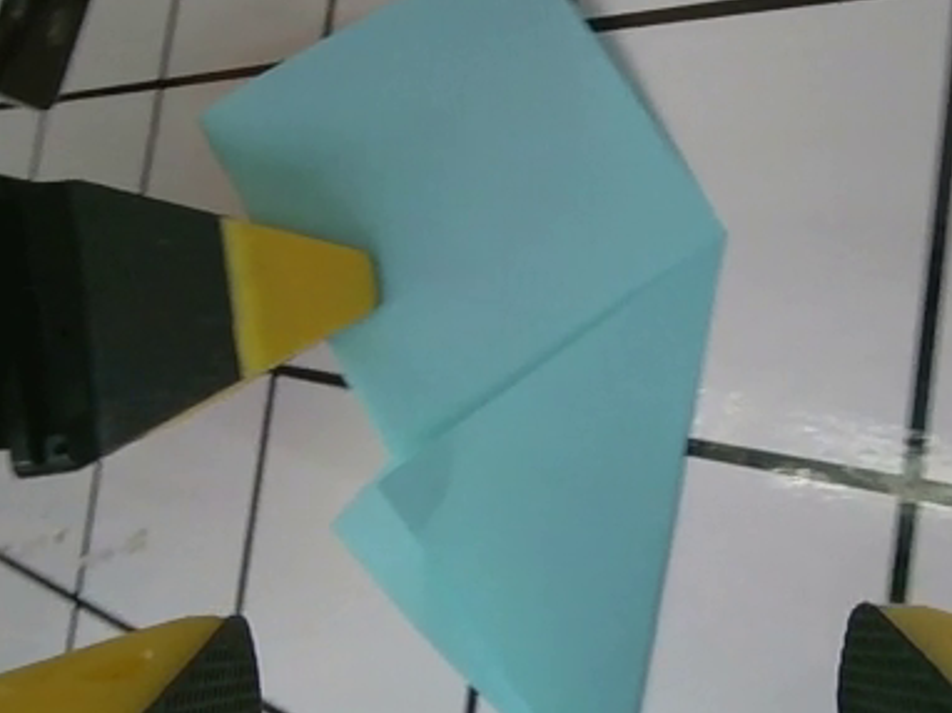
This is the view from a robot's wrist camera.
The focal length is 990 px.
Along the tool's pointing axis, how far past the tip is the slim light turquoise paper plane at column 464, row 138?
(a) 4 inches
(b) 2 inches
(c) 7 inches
(c) 7 inches

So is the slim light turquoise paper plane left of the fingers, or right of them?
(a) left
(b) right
(a) left

